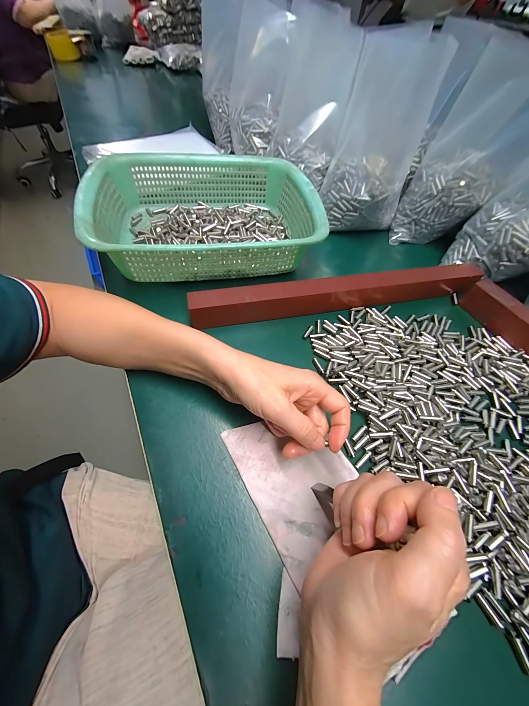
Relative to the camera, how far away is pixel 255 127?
1.587ft

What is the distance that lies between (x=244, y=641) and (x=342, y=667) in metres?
0.092

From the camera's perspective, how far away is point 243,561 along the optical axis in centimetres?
19.0

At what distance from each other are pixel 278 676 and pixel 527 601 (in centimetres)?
18.2

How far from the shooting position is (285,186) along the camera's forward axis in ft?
1.348

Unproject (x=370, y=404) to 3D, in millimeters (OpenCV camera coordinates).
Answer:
(108, 53, 258)

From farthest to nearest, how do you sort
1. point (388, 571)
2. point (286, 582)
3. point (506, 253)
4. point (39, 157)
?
point (39, 157) > point (506, 253) > point (286, 582) > point (388, 571)

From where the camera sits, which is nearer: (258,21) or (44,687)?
(44,687)

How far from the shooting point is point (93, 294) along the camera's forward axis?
10.31 inches

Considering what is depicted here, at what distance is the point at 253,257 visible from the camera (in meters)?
0.320

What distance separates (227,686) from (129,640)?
0.402ft

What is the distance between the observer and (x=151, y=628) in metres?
0.218

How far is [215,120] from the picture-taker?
0.567m

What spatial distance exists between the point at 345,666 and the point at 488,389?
294 millimetres

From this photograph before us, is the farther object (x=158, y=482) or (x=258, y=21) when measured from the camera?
(x=258, y=21)

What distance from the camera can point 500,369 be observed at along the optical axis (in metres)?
0.298

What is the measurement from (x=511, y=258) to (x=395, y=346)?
212 millimetres

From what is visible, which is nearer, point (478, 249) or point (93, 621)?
point (93, 621)

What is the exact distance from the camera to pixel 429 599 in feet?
0.331

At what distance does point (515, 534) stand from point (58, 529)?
44.9cm

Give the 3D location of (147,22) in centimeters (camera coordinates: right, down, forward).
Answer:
(-44.2, -124.6, 95.2)

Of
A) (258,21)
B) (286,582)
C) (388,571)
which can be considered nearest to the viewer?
(388,571)

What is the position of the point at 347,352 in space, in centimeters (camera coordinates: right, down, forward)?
(9.8, -0.1, 29.8)
